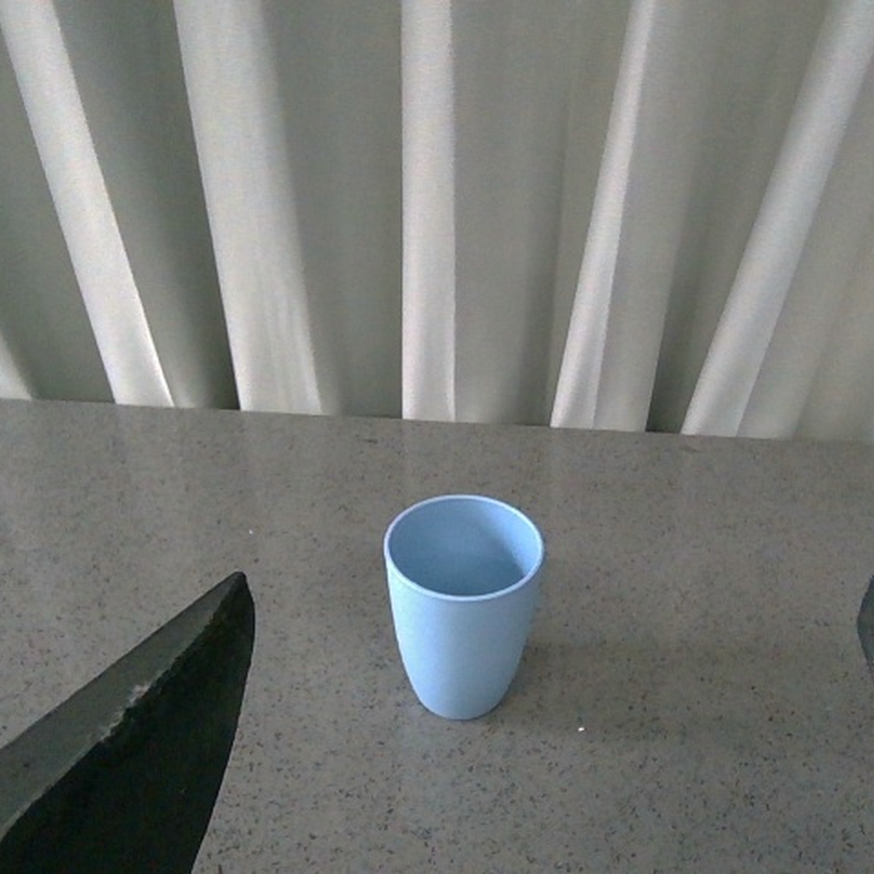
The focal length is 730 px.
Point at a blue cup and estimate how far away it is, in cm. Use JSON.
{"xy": [465, 605], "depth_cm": 32.7}
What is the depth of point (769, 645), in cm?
44.9
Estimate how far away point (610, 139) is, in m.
0.51
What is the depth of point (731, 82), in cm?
51.7
